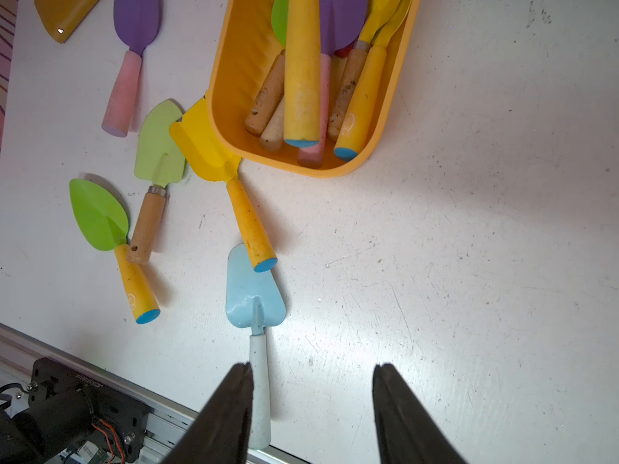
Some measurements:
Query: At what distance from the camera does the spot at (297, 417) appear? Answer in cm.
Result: Around 29.2 cm.
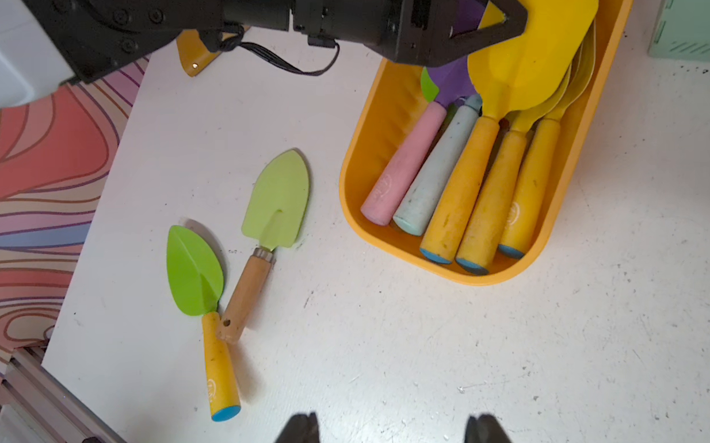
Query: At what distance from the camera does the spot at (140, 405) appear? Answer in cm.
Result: Around 47.0 cm.
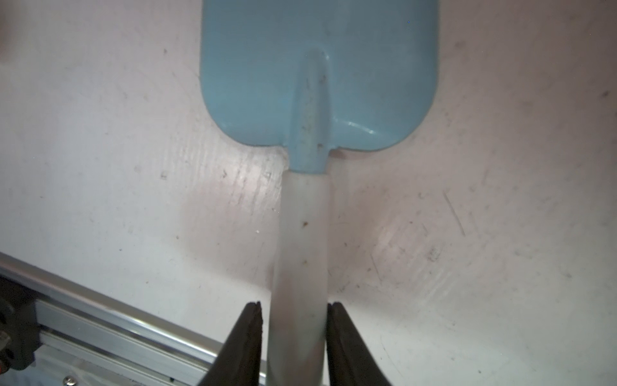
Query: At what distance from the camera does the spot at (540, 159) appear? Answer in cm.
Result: Around 7.5 cm.
